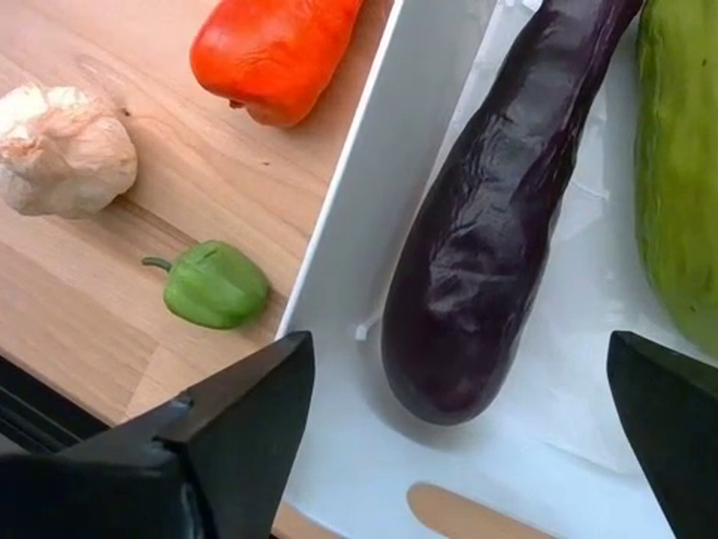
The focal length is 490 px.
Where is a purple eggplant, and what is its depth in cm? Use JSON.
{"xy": [500, 225], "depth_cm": 13.5}
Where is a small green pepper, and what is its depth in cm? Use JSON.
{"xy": [214, 285], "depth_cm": 17.0}
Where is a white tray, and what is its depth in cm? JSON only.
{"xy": [394, 150], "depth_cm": 13.1}
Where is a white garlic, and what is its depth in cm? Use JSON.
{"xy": [50, 142], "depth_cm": 15.0}
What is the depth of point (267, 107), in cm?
15.3
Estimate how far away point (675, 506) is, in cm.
8.4
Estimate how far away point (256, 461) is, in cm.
7.5
